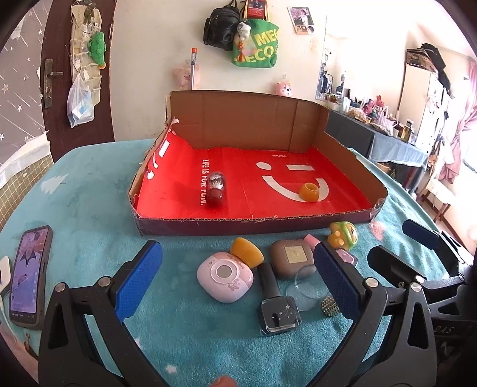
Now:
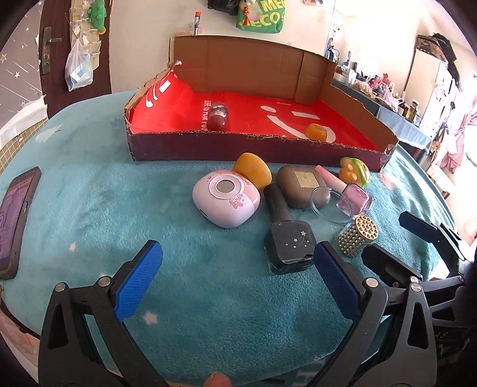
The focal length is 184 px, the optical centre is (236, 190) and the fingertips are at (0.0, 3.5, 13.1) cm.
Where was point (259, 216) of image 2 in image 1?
[253, 290]
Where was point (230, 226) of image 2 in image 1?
[229, 301]
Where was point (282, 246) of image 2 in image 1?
[269, 319]
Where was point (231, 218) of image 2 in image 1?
[230, 296]
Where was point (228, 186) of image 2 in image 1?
[226, 272]
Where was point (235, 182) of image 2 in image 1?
[232, 268]
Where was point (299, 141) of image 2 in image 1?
[289, 219]
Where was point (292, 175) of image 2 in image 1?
[282, 252]
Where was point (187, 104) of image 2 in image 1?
[186, 167]
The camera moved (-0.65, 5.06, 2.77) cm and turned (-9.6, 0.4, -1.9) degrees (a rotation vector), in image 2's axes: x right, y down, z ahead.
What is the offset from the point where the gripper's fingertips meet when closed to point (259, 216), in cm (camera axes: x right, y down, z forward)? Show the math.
Same point in image 1: (253, 290)
Lens distortion: too large to triangulate
Depth ≈ 15.3 cm
Right of the camera = (x − centre x) × depth / focal length = (259 − 236) × 15.3 / 184 = 1.9 cm
Down from the camera = (y − centre y) × depth / focal length = (216 − 190) × 15.3 / 184 = 2.2 cm
From the fingertips = (right, down, depth) − fingertips = (1.9, 2.2, 15.3) − (0.0, 3.5, 13.1) = (1.9, -1.3, 2.2) cm
Between the fingers? no
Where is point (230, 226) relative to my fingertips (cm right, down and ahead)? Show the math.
Same point in image 1: (229, 301)
Lens distortion: too large to triangulate
Depth ≈ 13.4 cm
Right of the camera = (x − centre x) × depth / focal length = (230 − 236) × 13.4 / 184 = -0.4 cm
Down from the camera = (y − centre y) × depth / focal length = (226 − 190) × 13.4 / 184 = 2.6 cm
From the fingertips = (right, down, depth) − fingertips = (-0.4, 2.6, 13.4) − (0.0, 3.5, 13.1) = (-0.4, -0.9, 0.3) cm
Between the fingers? maybe
